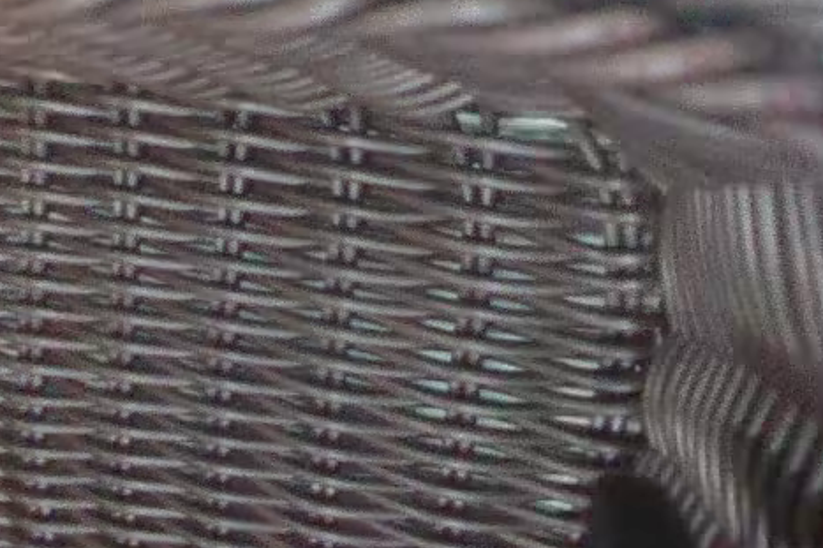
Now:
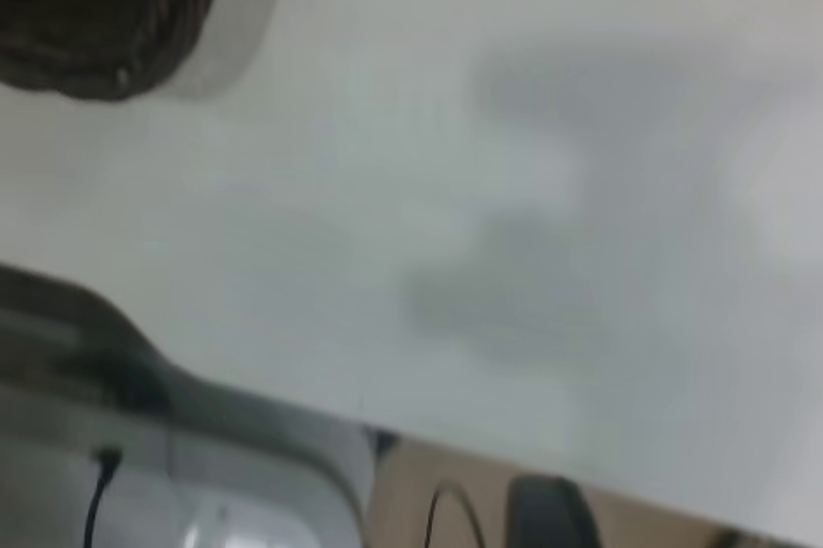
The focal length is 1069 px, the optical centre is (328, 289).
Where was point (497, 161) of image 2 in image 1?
out of view
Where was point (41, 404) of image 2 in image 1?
out of view
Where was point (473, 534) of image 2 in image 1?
out of view
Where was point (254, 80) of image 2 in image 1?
out of view
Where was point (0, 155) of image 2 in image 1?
out of view
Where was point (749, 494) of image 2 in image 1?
out of view
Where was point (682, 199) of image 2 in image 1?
out of view
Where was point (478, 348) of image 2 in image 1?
out of view
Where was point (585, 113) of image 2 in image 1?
out of view
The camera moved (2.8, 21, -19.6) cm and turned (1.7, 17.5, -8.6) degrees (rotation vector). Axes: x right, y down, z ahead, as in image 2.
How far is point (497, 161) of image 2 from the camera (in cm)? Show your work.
In image 1: out of view, so can't triangulate
Depth ≈ 41.4 cm
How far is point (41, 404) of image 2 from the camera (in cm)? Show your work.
In image 1: out of view, so can't triangulate
Depth ≈ 79.6 cm
